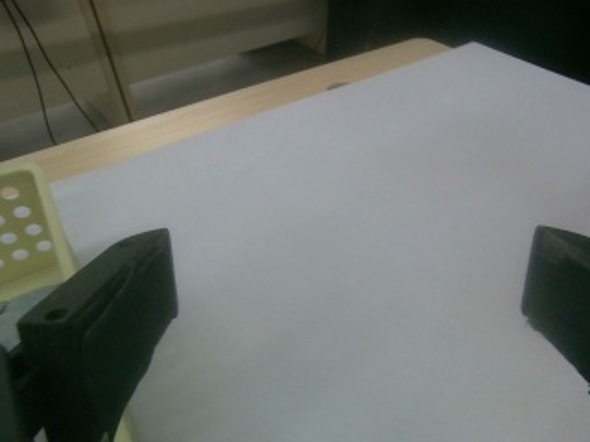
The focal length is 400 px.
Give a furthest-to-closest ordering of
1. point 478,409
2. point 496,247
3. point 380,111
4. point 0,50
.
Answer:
point 0,50 → point 380,111 → point 496,247 → point 478,409

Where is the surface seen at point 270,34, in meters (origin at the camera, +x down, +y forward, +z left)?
(-0.765, 1.626, 0.100)

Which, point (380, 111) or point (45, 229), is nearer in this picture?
point (45, 229)

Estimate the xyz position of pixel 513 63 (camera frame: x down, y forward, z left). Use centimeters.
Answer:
(-22.5, 55.4, -31.2)

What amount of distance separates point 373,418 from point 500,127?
0.351 metres

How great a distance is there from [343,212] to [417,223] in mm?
61

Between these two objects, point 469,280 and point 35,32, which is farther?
point 35,32

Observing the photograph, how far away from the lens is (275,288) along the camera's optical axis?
277 mm

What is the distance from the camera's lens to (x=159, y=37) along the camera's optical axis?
1.379 metres

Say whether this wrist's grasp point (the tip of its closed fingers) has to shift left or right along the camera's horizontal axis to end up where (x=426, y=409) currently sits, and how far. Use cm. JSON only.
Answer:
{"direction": "right", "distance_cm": 5.9}

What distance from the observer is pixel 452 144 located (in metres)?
0.404

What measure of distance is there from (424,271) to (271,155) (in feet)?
0.603

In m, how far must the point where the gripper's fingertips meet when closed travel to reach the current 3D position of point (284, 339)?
0.154

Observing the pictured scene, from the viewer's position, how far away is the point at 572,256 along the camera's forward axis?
78mm

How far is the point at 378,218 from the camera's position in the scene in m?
0.327

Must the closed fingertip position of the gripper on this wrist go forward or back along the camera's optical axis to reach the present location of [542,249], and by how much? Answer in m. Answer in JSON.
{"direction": "back", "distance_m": 0.026}

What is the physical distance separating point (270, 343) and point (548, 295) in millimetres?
187

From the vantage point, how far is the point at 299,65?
6.675 feet

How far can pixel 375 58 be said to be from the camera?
1.994 ft

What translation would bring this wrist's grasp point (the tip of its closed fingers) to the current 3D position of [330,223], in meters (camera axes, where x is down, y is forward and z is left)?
(-0.004, 0.210, -0.015)

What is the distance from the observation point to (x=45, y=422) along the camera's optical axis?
6.3 centimetres

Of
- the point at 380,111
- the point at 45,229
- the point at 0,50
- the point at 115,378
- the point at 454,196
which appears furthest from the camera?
the point at 0,50

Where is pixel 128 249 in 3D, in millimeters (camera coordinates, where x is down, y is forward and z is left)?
(6, 83, 34)

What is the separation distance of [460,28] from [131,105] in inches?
44.06

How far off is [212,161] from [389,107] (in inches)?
8.45

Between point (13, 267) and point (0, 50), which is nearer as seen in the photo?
point (13, 267)

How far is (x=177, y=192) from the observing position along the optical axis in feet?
1.148
